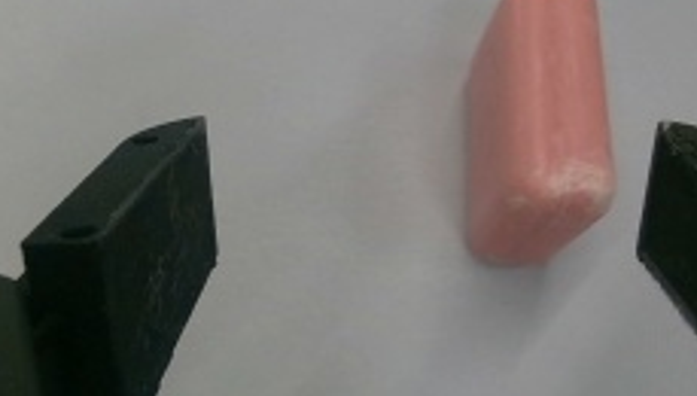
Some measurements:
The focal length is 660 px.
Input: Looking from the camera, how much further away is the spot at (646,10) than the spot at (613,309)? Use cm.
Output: 4.9 cm
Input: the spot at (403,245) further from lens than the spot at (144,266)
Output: yes
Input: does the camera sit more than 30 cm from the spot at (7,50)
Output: no
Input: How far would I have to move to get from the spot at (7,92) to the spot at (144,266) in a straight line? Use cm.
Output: 17.0 cm
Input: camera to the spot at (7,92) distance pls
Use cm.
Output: 22.4 cm
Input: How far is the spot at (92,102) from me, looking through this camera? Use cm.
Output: 22.5 cm
